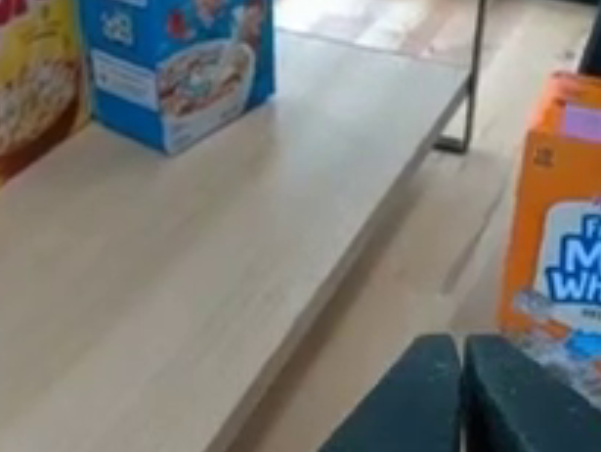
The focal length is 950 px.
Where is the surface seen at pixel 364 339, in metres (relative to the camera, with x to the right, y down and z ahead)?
(0.027, 0.045, 0.381)

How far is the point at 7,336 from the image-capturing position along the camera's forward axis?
1.049ft

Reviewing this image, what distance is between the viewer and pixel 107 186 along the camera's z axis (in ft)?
1.287

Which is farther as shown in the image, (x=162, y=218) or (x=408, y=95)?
(x=408, y=95)

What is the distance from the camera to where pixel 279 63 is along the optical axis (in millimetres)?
487

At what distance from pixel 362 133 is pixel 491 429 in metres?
0.349

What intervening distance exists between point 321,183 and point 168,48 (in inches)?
3.22

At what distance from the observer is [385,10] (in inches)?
26.02

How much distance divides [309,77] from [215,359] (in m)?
0.202

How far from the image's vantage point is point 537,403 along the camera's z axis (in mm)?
84

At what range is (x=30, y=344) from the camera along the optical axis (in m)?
0.316

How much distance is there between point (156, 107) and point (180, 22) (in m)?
0.037

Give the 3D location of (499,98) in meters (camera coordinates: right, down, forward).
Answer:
(0.119, -0.075, 0.553)

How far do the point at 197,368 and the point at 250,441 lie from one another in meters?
0.046

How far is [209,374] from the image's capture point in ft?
1.002

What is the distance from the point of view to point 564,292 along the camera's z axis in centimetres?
29.9

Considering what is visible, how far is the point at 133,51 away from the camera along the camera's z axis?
39.0cm

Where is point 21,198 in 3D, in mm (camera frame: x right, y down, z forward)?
(-108, -11, 383)

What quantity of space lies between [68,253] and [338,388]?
0.365ft
